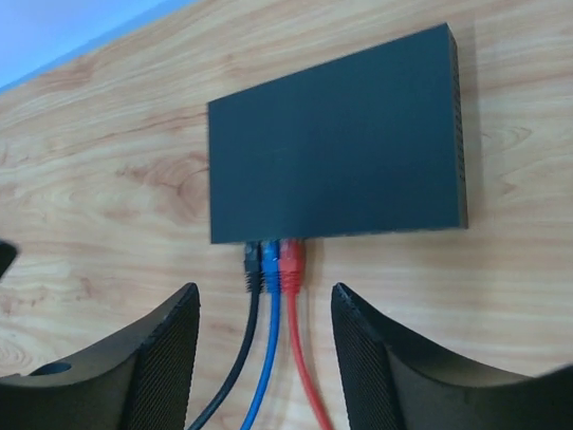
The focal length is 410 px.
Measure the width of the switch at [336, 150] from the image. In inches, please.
I'd say 3.9 in.
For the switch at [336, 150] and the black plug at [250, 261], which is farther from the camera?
The black plug, it's more distant.
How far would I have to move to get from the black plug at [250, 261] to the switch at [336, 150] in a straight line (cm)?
My estimate is 9.1 cm.
